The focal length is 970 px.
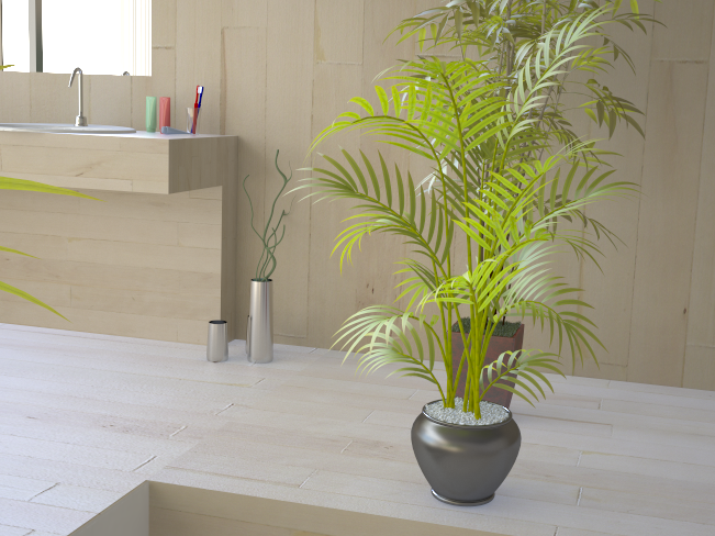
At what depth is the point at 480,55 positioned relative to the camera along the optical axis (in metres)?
3.01

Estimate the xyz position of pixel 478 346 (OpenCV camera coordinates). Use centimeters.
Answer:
(27, 17, 215)

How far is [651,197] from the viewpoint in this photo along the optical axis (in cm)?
321

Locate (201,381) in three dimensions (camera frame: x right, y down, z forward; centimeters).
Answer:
(-50, 37, 318)

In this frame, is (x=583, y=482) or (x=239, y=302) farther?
(x=239, y=302)

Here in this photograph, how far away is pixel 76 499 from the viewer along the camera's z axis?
224cm

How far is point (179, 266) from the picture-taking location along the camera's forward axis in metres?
3.63

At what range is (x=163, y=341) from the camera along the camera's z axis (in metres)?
3.69

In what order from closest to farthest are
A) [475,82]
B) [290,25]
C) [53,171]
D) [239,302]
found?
[475,82], [53,171], [290,25], [239,302]

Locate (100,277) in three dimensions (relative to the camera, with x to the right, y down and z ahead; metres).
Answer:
(-0.97, 0.03, 3.73)

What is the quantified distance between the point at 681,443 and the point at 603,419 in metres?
0.26

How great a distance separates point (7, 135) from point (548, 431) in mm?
2014

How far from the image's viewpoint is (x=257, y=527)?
2.29 m

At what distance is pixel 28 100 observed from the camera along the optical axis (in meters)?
3.87

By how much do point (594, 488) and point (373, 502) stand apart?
21.9 inches

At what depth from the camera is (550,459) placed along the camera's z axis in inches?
101

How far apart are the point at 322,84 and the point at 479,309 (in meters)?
1.62

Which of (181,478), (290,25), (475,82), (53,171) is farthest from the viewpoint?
(290,25)

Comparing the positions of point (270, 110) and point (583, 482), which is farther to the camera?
point (270, 110)

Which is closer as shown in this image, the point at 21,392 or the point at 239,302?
the point at 21,392

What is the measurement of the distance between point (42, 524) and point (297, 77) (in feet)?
6.32

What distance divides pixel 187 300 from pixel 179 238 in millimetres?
230

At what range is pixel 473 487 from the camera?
2.20 m
